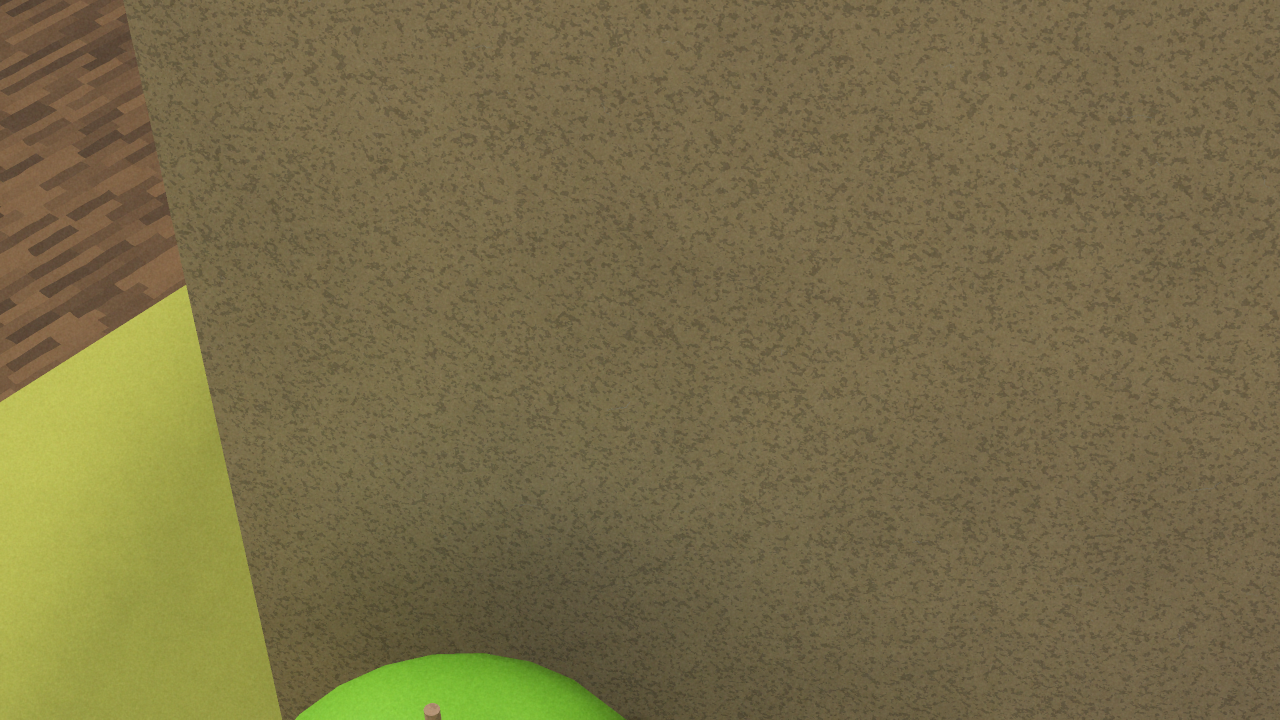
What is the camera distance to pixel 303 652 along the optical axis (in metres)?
0.420

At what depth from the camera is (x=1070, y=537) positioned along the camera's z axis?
1.158 ft

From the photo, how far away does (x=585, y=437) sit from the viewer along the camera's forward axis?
1.195 feet

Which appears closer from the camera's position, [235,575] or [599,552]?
[599,552]

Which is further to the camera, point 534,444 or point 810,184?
point 534,444

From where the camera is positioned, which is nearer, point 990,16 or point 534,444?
point 990,16

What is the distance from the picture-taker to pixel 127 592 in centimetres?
47.1

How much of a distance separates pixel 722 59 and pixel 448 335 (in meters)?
0.074

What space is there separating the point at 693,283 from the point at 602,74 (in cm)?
3.9

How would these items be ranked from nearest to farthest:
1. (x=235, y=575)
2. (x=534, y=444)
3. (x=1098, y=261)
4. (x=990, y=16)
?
(x=990, y=16), (x=1098, y=261), (x=534, y=444), (x=235, y=575)

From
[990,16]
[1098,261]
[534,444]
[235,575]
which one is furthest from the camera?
[235,575]

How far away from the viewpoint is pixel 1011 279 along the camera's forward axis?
32.2 centimetres

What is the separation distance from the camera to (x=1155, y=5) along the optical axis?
28.7 cm

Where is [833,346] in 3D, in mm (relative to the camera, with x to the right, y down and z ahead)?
(30, -2, 339)

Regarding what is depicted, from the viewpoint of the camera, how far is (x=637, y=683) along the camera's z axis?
403 millimetres

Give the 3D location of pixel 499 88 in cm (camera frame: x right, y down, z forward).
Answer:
(-2.0, -3.9, 32.2)

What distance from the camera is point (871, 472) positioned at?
0.354 metres

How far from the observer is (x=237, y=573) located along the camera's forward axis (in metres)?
0.474

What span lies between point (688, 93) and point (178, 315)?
0.843 ft

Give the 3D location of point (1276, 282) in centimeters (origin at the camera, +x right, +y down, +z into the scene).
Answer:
(8.9, -1.1, 31.1)

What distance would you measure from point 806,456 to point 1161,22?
98 millimetres

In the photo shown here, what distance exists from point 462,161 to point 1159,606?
133mm

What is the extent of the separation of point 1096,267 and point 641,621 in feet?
0.378
